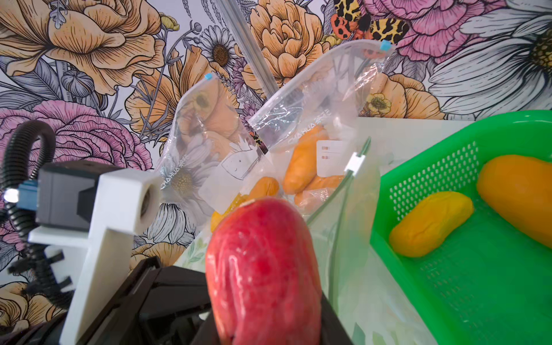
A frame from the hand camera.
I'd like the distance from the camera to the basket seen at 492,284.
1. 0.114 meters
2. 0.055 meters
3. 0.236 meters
3.
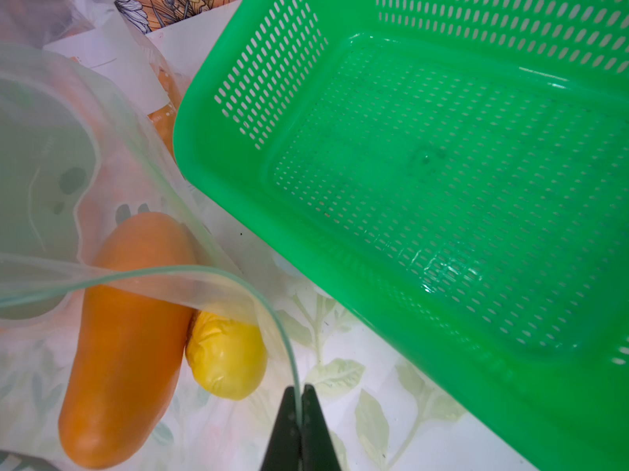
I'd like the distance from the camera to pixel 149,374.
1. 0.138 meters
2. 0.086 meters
1.
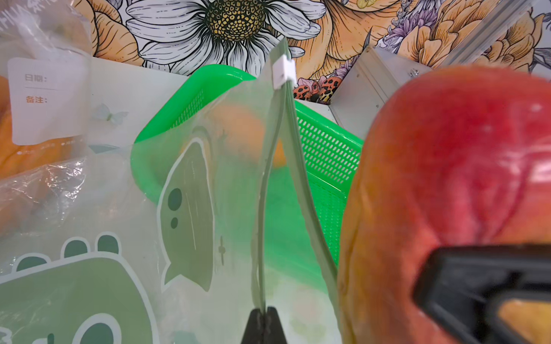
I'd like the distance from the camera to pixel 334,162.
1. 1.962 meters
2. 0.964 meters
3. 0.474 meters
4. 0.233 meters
3.
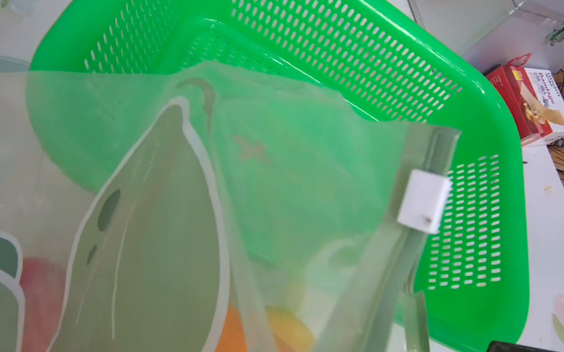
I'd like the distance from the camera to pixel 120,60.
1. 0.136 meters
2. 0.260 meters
2.
